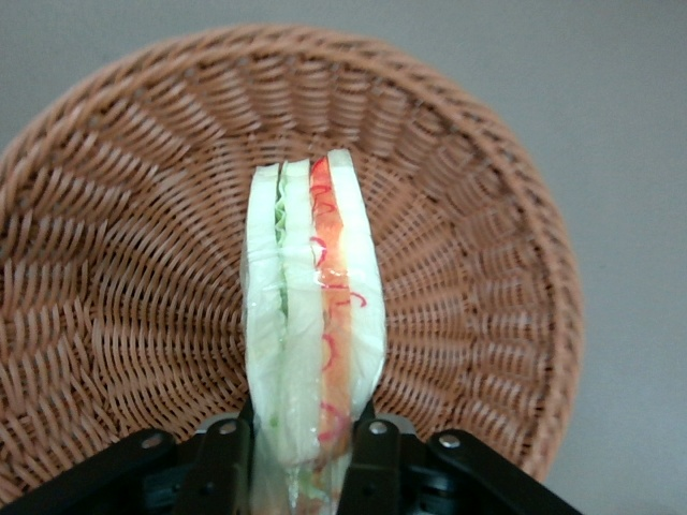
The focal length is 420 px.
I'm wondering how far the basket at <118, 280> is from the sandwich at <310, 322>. Approximately 5.6 in.
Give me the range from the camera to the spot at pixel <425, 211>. Approximately 9.4 in.
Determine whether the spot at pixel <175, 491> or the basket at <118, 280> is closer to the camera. The spot at pixel <175, 491>.
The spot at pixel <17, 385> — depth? Approximately 7.8 in.
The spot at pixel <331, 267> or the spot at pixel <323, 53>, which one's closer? The spot at pixel <331, 267>.
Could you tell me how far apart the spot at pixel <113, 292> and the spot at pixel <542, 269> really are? Approximately 8.9 in.
